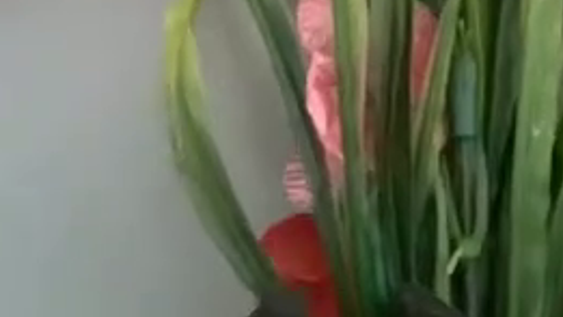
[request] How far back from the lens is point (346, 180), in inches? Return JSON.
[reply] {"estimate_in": 4.2}
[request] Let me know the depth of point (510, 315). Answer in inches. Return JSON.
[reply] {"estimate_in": 4.1}
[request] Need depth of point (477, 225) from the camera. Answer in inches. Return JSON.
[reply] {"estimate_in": 4.2}
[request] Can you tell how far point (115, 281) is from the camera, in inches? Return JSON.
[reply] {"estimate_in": 5.1}
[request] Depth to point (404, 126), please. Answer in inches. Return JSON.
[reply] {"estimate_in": 4.3}
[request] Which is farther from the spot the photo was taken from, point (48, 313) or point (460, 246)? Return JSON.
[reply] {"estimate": "point (48, 313)"}
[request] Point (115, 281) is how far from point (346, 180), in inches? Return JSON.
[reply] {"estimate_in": 2.0}
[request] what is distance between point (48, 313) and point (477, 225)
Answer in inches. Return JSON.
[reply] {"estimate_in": 3.1}
